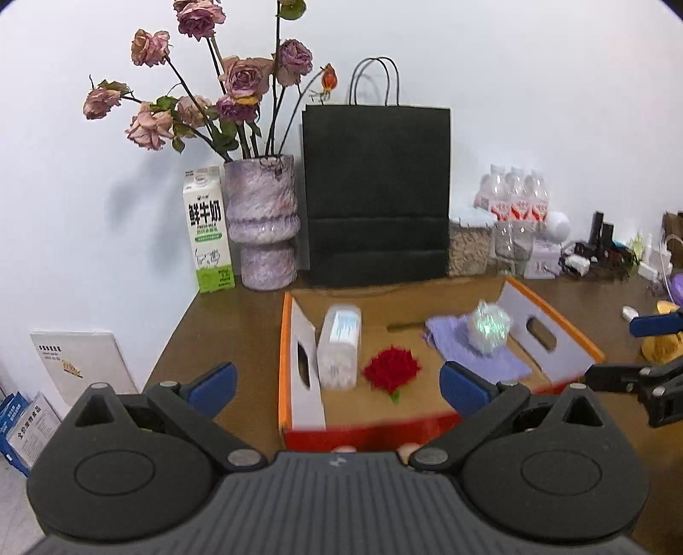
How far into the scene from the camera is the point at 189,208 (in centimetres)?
51.3

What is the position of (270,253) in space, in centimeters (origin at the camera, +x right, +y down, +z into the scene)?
(-12.2, -5.8, 55.7)

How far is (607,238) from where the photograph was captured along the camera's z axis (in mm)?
662

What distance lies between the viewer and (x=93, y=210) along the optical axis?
22.86 inches

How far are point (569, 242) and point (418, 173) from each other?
0.536m

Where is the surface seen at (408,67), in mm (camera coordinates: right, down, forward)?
(140, -442, 524)

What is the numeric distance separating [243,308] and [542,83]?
2.746 feet

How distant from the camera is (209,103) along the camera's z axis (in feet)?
1.464

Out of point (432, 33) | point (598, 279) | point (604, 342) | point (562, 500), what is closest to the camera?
point (562, 500)

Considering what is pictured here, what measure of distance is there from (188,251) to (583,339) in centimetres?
72.7

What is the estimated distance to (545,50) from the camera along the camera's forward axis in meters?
0.491

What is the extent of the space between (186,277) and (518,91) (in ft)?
2.898

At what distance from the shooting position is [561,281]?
57.5 cm

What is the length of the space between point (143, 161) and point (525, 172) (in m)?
0.868

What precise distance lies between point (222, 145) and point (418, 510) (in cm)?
53.4

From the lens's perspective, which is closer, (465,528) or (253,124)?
(465,528)

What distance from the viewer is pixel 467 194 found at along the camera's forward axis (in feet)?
2.128

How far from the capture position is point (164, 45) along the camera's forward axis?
0.311 m

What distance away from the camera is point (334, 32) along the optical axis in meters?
0.483

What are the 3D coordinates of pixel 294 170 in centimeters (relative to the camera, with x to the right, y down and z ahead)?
(-8.7, -22.4, 58.5)

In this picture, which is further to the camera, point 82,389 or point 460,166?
point 82,389

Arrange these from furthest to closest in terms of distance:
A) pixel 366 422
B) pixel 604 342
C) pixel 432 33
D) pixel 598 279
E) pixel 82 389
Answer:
pixel 82 389 > pixel 598 279 > pixel 432 33 > pixel 604 342 > pixel 366 422

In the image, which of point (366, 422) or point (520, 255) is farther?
point (520, 255)
